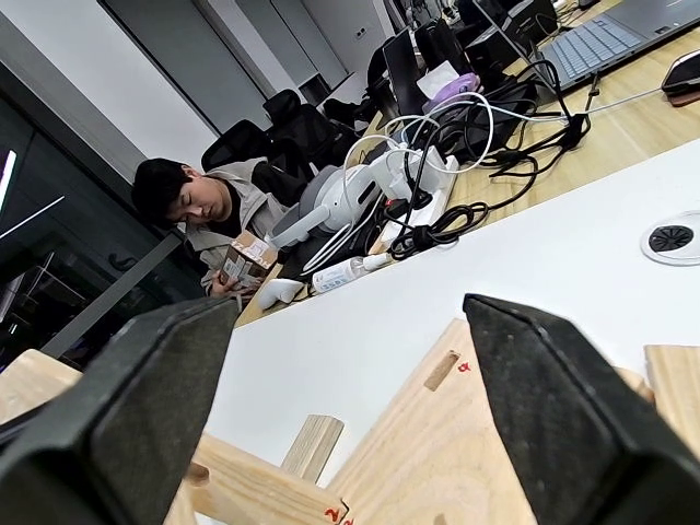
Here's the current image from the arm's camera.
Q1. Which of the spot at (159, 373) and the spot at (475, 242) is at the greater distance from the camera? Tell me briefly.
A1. The spot at (475, 242), I'd say.

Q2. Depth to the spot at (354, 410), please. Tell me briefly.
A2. Somewhere near 0.324 metres.

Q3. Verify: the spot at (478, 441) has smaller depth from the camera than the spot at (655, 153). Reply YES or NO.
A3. YES

